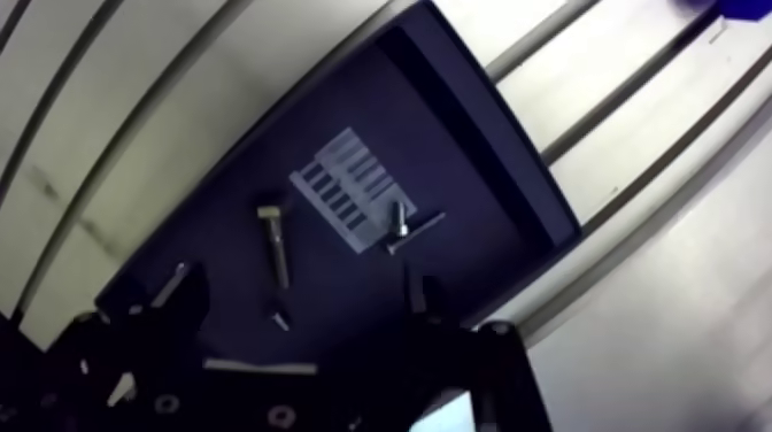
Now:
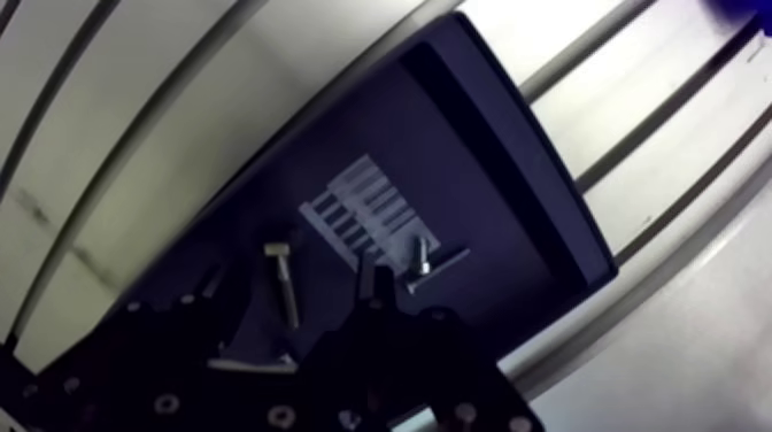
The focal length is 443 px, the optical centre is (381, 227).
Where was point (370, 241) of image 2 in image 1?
[353, 207]
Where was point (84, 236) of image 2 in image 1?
[91, 209]
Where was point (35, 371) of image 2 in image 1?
[42, 346]
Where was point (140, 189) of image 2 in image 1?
[145, 163]
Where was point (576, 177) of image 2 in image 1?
[542, 150]
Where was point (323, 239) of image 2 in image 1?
[311, 204]
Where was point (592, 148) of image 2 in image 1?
[557, 123]
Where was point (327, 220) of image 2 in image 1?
[315, 187]
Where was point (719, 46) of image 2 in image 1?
[681, 28]
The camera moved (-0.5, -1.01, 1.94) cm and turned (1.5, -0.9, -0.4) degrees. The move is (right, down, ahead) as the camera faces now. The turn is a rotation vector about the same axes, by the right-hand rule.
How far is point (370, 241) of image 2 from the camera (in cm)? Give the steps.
In image 1: (353, 207)
Lens distortion: small
Without the rotation = (353, 207) rotated by (-1.5, 0.9, 0.4) degrees = (360, 218)
Shift in y = 218 - 241 = -23 px
Pixels from centre = 218 - 227 = -9 px
Depth = (focal length × move down - pixels from centre × move ahead) / shift = (443 × (-1.01) - (-9) × 1.94) / (-23) = (-447.43 - (-17.46)) / (-23) = -429.97 / (-23) = 18.7 cm
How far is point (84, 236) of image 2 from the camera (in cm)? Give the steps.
In image 1: (91, 209)
Lens distortion: too large to triangulate
Estimated depth ≈ 18.2 cm
